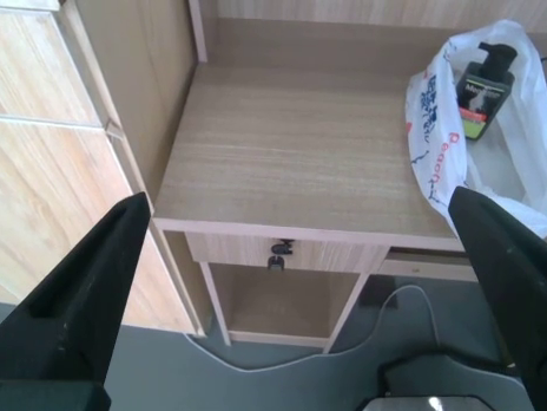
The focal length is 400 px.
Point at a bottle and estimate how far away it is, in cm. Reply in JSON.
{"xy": [482, 89], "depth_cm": 50.8}
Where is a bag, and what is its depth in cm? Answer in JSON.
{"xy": [512, 165], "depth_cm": 52.6}
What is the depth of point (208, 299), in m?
1.07
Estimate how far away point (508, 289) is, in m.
0.10
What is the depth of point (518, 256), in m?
0.10
